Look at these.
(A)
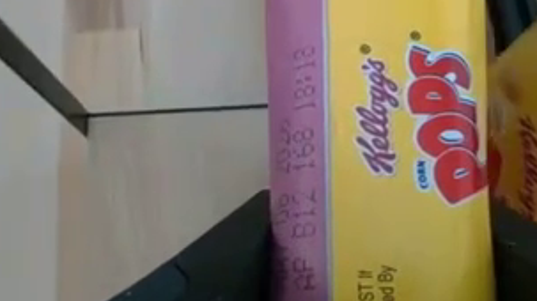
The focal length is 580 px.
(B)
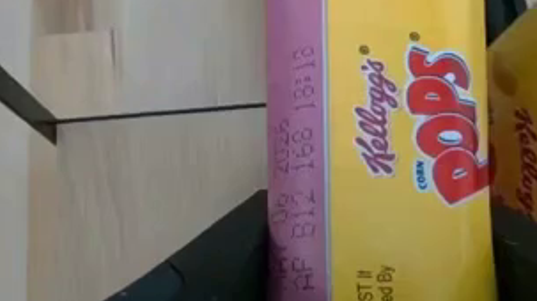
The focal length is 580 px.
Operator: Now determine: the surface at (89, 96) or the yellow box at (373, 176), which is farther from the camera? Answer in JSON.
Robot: {"estimate": "surface at (89, 96)"}
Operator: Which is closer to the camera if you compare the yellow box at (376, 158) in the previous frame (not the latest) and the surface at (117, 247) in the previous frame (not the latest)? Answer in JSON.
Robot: {"estimate": "yellow box at (376, 158) in the previous frame (not the latest)"}
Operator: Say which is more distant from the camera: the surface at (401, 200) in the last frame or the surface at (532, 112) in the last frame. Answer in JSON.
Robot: {"estimate": "surface at (532, 112) in the last frame"}
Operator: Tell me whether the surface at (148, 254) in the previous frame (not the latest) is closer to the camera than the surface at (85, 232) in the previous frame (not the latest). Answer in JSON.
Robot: {"estimate": true}
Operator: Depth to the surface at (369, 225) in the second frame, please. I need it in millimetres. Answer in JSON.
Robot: {"estimate_mm": 83}
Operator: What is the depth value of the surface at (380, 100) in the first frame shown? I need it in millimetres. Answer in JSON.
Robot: {"estimate_mm": 87}
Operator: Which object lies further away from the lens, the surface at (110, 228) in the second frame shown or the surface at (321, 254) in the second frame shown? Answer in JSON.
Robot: {"estimate": "surface at (110, 228) in the second frame shown"}
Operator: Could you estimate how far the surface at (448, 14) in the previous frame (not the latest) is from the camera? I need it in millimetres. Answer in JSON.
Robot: {"estimate_mm": 89}
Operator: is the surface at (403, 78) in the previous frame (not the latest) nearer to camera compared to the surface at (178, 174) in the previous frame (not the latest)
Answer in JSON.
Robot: {"estimate": true}
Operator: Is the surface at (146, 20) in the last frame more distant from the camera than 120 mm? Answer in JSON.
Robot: {"estimate": true}
